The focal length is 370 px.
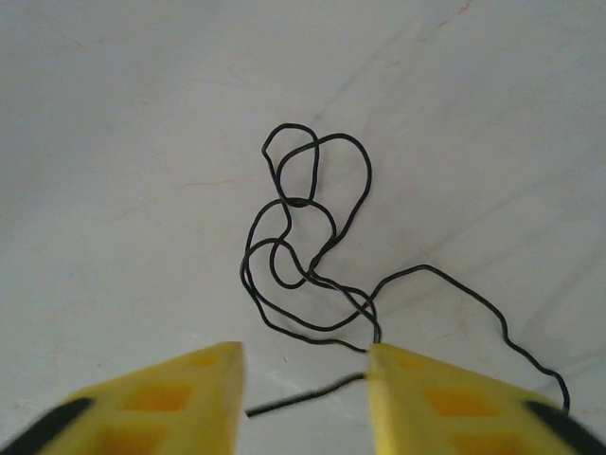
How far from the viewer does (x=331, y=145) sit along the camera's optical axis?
0.500ft

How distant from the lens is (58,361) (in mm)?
193

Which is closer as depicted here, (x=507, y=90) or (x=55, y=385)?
(x=507, y=90)

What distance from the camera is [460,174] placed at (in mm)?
139

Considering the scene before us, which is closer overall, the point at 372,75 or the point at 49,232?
the point at 372,75

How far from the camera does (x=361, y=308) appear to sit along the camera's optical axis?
0.149 metres

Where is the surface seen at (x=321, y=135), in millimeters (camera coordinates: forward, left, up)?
(154, -8, 38)

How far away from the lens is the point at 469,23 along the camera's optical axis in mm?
138

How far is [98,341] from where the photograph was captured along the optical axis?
0.608ft

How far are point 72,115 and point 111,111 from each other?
0.024 m

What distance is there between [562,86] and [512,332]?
0.089m

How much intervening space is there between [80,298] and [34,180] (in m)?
0.068

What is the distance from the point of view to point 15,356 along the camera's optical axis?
0.201 m

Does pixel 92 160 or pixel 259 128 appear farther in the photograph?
pixel 92 160

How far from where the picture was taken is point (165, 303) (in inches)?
6.88

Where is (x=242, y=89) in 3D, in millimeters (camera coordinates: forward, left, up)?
(163, 26, 60)

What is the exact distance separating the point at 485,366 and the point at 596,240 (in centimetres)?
5.9

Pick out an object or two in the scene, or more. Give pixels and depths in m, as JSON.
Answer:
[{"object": "matt white tabletop", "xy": [114, 142], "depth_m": 0.182}]
